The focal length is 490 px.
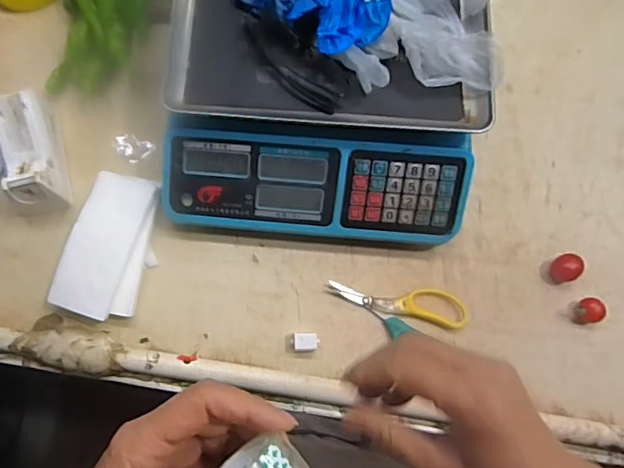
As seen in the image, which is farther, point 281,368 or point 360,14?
point 281,368

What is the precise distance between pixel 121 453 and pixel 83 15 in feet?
1.77

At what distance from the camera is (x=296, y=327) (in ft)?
1.85

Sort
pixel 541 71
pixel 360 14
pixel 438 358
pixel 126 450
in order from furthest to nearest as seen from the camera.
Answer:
pixel 541 71, pixel 360 14, pixel 438 358, pixel 126 450

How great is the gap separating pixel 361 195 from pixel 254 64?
181 millimetres

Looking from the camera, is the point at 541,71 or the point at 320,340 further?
the point at 541,71

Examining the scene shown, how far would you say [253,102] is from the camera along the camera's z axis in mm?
508

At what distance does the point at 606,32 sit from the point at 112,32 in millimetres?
657

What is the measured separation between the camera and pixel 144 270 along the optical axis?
0.55 metres

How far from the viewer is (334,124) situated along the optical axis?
514 millimetres

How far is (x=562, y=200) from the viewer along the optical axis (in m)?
0.64

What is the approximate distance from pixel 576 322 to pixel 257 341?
1.172ft

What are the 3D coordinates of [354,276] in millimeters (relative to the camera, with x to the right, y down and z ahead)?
(45, 49, 585)

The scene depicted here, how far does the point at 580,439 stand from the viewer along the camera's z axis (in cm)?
54.2

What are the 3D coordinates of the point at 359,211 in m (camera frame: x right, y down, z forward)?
(0.047, -0.024, 0.549)

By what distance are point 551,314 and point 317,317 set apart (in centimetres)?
26.4

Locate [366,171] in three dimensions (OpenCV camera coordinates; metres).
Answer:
(0.054, -0.066, 0.535)

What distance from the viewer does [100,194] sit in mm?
525

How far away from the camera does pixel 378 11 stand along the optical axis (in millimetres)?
495

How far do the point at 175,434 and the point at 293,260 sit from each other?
357 mm

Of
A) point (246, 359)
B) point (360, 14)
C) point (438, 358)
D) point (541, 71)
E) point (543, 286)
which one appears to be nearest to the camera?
point (438, 358)

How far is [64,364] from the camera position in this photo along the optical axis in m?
0.50

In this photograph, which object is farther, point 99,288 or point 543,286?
point 543,286
